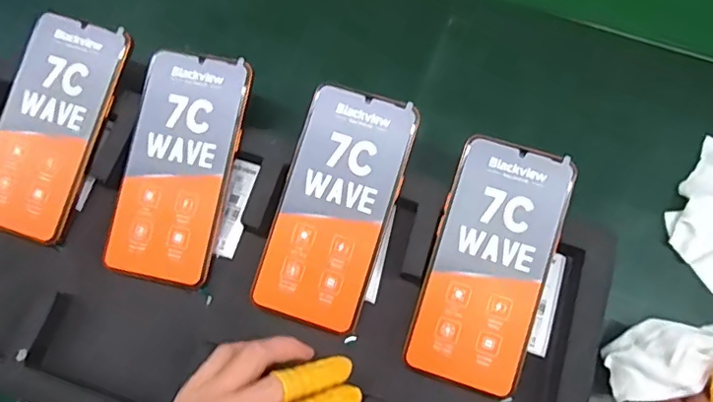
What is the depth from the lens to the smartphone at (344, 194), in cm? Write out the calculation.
Edges: (373, 95), (301, 321)
Physical span across the line of sight ~ 16.4 cm
Apparent span = sqrt((373 - 301)**2 + (321 - 95)**2) = 237 px
Focal length ~ 550 px
Depth = focal length * physical span / apparent span = 550 * 16.4 / 237 = 38.1 cm
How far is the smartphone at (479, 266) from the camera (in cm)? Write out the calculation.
Edges: (527, 147), (459, 384)
Physical span across the line of sight ~ 16.5 cm
Apparent span = sqrt((527 - 459)**2 + (384 - 147)**2) = 247 px
Depth = focal length * physical span / apparent span = 550 * 16.5 / 247 = 36.7 cm
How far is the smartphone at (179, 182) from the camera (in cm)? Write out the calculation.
Edges: (205, 57), (152, 279)
Physical span across the line of sight ~ 16.5 cm
Apparent span = sqrt((205 - 152)**2 + (279 - 57)**2) = 228 px
Depth = focal length * physical span / apparent span = 550 * 16.5 / 228 = 39.8 cm
